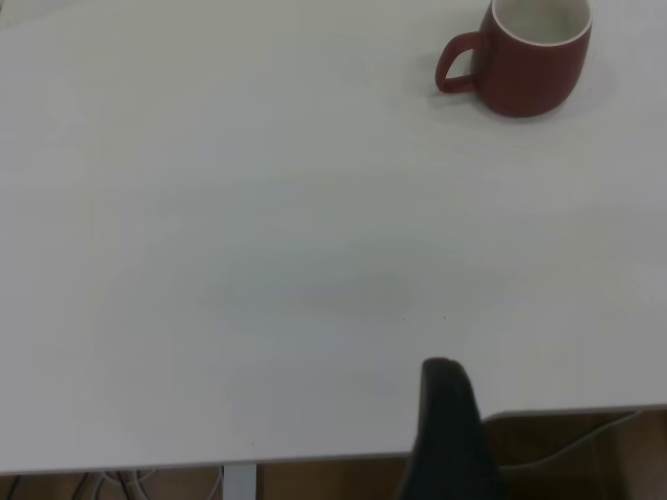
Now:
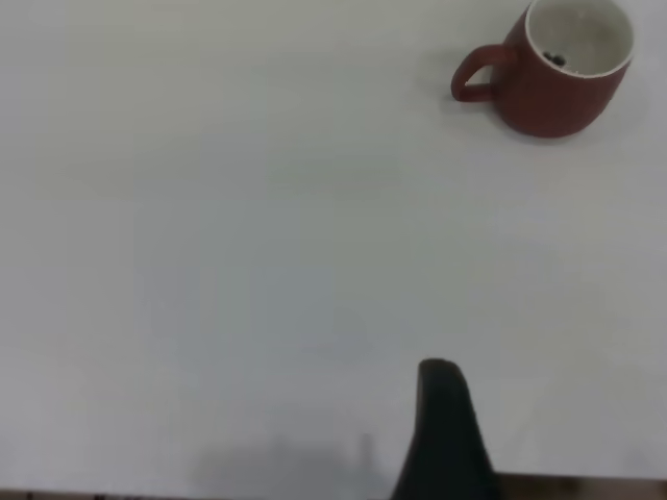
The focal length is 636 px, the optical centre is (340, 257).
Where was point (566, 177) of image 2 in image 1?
[552, 149]
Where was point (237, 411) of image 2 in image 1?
[269, 385]
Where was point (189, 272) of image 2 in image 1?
[214, 266]
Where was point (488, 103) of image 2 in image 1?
[471, 94]
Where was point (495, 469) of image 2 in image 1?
[523, 410]
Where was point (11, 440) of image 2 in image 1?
[59, 432]
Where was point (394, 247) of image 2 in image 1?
[401, 225]
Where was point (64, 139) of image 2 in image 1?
[92, 165]
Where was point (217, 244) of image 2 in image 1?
[237, 239]
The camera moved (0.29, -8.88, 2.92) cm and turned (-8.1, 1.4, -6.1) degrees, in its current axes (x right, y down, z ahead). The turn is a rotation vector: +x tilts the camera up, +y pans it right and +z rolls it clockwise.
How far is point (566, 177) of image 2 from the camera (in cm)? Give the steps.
Match in image 1: (552, 149)
Lens distortion: small
Corrected for the turn = (552, 149) rotated by (8.1, -1.4, 6.1) degrees = (557, 78)
Shift in y = 78 - 177 = -99 px
Pixels from centre = 78 - 257 = -179 px
Depth = (focal length * move down - pixels from centre * move ahead) / shift = (636 * (-8.88) - (-179) * 2.92) / (-99) = (-5647.68 - (-522.68)) / (-99) = -5125 / (-99) = 51.8 cm
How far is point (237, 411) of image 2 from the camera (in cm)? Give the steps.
Match in image 1: (269, 385)
Lens distortion: small
Corrected for the turn = (269, 385) rotated by (8.1, -1.4, 6.1) degrees = (246, 285)
Shift in y = 285 - 411 = -126 px
Pixels from centre = 285 - 257 = 28 px
Depth = (focal length * move down - pixels from centre * move ahead) / shift = (636 * (-8.88) - 28 * 2.92) / (-126) = (-5647.68 - 81.76) / (-126) = -5729.44 / (-126) = 45.5 cm
